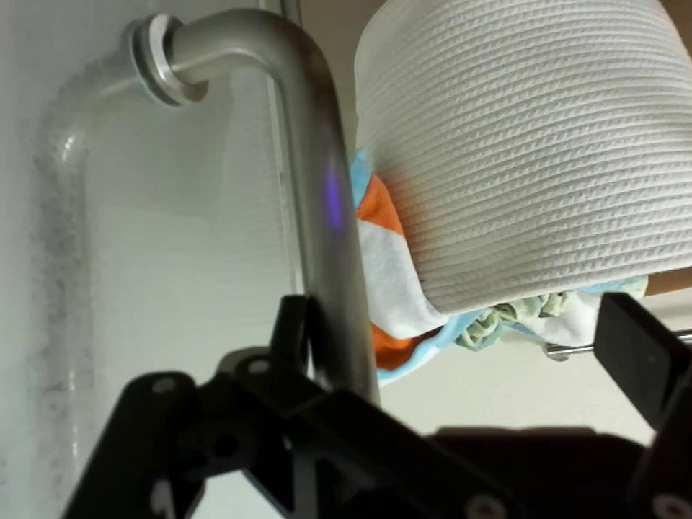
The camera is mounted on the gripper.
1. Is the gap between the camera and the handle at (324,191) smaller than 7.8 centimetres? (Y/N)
N
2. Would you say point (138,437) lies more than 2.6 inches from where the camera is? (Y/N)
Y
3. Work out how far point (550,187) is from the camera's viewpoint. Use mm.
Roughly 419 millimetres
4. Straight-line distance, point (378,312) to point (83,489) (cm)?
Roughly 41.8 centimetres
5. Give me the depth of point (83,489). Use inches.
Roughly 3.2 inches
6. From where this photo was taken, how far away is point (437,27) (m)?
Roughly 0.459 metres
